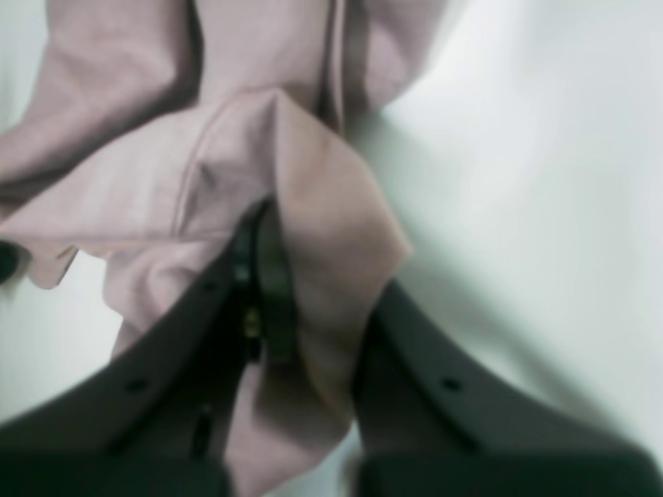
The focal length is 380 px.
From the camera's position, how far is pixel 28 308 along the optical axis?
9.76 inches

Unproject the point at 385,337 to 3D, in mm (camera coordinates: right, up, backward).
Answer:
(10, -17, -75)

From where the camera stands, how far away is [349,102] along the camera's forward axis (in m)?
0.127

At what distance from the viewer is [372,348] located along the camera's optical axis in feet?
0.271

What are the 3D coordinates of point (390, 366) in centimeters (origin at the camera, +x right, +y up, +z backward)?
(1.1, -2.2, -7.3)

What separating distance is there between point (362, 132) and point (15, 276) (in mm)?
289

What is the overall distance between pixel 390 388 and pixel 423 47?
101 millimetres

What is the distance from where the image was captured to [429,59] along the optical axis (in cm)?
12.0

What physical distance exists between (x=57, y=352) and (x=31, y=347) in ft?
0.129

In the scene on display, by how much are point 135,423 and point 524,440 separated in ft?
0.173

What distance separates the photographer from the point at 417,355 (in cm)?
6.9

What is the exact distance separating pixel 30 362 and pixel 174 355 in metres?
0.257

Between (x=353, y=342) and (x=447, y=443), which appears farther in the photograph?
(x=353, y=342)

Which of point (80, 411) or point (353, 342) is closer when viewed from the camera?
point (80, 411)

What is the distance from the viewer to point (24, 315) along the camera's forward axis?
0.824 ft

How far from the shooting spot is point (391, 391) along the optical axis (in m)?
0.074

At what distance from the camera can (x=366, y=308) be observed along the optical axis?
3.46 inches

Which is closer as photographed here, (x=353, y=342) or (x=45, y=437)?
(x=45, y=437)

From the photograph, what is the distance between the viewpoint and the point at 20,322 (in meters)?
0.253

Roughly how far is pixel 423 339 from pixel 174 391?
0.045m

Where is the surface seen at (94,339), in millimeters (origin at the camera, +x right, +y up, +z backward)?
(-133, -51, -201)
